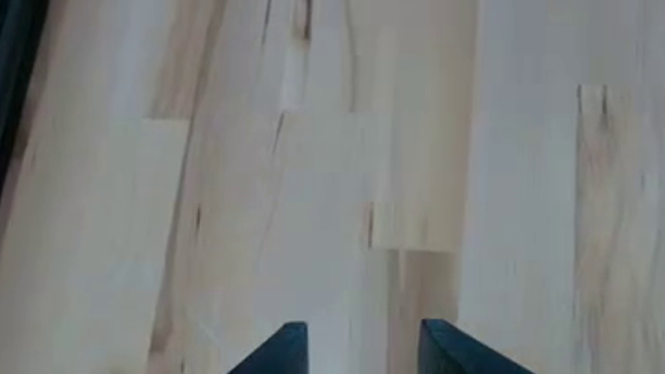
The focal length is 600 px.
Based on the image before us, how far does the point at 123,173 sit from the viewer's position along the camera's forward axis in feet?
0.94

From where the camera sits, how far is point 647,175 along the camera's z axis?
0.807 feet

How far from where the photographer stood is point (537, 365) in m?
0.23

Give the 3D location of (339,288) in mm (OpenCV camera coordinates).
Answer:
(3, 44, 250)

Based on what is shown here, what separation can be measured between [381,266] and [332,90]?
0.287 feet

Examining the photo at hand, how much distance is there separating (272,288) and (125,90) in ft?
0.43

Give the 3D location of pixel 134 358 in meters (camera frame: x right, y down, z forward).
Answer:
(-0.088, 0.076, 0.254)

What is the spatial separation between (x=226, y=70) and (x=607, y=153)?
0.584 ft

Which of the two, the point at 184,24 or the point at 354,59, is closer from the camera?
the point at 354,59

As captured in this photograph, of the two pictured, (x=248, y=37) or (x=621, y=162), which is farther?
(x=248, y=37)

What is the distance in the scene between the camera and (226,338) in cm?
25.1

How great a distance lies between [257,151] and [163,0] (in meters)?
0.10

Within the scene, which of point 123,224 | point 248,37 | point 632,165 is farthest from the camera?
point 248,37

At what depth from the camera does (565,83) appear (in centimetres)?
26.6

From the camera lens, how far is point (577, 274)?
23.7cm

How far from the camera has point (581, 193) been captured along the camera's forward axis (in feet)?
0.81

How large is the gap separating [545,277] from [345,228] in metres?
0.09

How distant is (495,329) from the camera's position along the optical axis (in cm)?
23.5

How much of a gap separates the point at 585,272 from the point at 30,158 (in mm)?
266

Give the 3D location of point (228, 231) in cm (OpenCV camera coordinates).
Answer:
(-4.8, 2.1, 26.8)

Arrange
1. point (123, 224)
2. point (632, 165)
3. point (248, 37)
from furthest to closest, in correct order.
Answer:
point (248, 37) > point (123, 224) > point (632, 165)

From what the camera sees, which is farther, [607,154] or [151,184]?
[151,184]

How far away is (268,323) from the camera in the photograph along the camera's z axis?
250 millimetres
